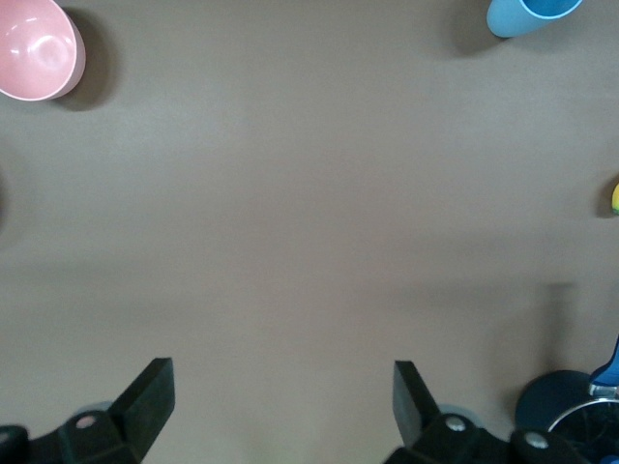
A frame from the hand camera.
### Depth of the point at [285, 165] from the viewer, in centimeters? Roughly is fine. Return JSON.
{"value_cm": 55}

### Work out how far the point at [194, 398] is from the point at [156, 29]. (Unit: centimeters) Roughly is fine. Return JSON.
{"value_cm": 57}

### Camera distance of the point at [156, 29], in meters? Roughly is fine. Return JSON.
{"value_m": 0.52}

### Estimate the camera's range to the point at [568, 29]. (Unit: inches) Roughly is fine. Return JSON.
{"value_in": 20}

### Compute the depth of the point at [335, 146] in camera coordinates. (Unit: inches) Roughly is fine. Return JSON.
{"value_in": 21}

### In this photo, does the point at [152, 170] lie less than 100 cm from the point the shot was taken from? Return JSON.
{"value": true}

